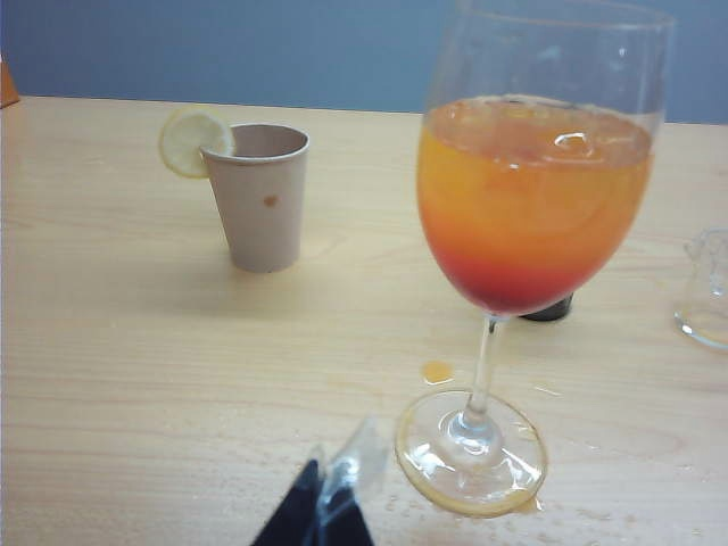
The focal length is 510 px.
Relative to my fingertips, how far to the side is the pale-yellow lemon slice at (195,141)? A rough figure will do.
Left 4 in
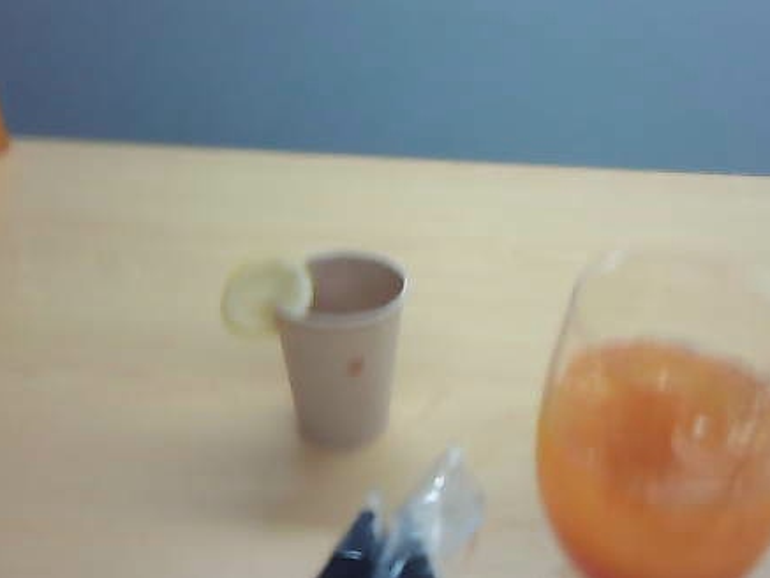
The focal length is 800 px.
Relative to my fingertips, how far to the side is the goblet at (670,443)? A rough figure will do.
Right 3 in
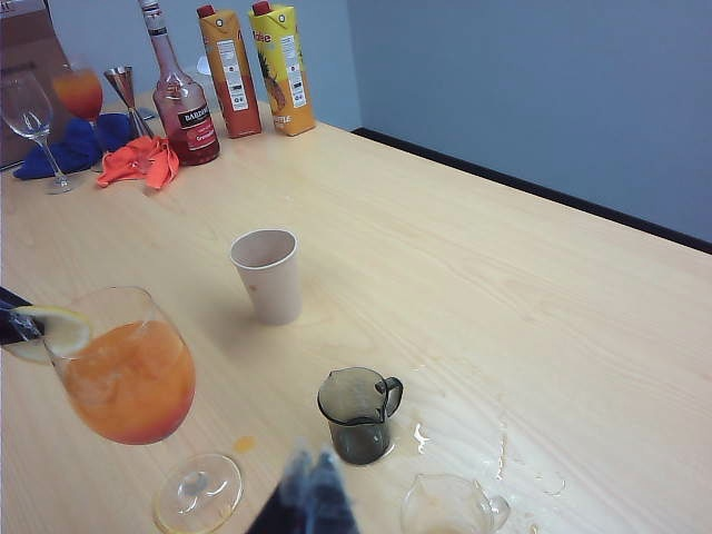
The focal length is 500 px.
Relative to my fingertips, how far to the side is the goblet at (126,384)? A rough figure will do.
Left 5 in
